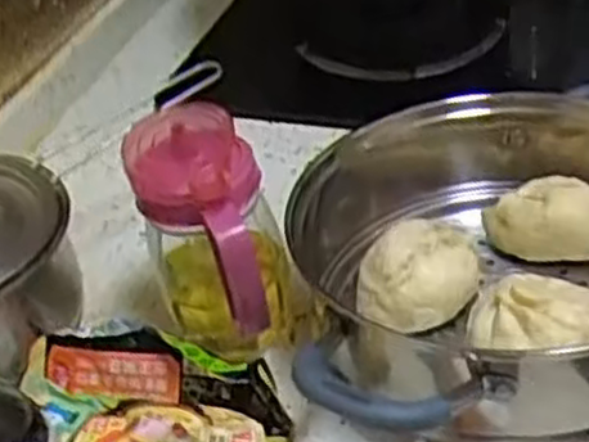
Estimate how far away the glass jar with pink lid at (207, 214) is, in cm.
60.0
